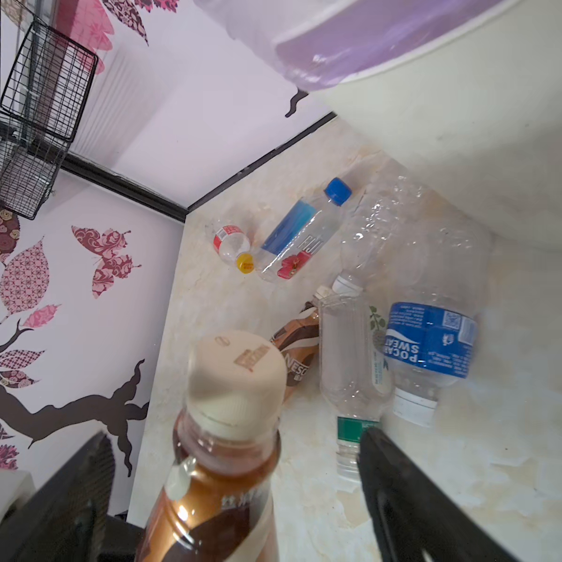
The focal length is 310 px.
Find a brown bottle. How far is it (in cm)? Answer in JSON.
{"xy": [211, 521], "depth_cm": 10.5}
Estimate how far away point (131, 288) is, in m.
0.843
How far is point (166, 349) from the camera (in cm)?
76.6
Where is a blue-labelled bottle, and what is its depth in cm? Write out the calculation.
Position in the image: (314, 217)
Endpoints: (260, 275), (346, 185)
Size in the image = sqrt((346 - 260)^2 + (275 - 185)^2) = 124 px
Actual size: about 16.9 cm
Distance = focal length * actual size / size in the image = 310 * 16.9 / 124 = 42.2 cm
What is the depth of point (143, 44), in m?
0.500
